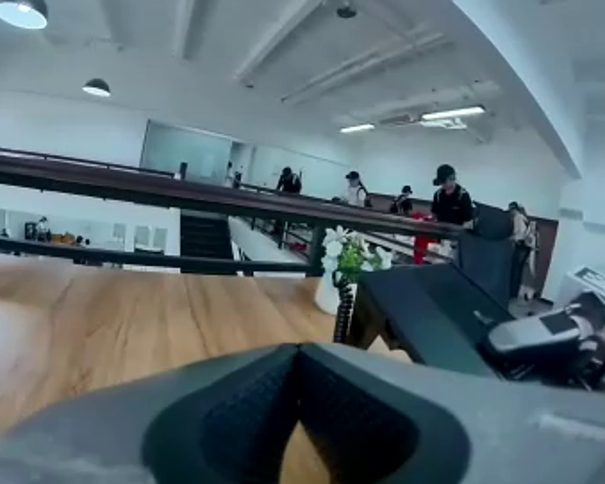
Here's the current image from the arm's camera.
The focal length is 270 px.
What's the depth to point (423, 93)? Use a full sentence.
The camera is separated from point (423, 93) by 4.63 m.
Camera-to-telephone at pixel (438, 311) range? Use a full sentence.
The z-distance from the camera to the telephone at pixel (438, 311) is 0.22 m.
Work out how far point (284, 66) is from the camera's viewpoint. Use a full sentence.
The z-distance from the camera to point (284, 66) is 4.99 m.
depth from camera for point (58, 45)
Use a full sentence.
The depth of point (58, 45) is 3.43 m.
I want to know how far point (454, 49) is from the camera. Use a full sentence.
The estimated depth of point (454, 49) from the camera is 3.12 m.
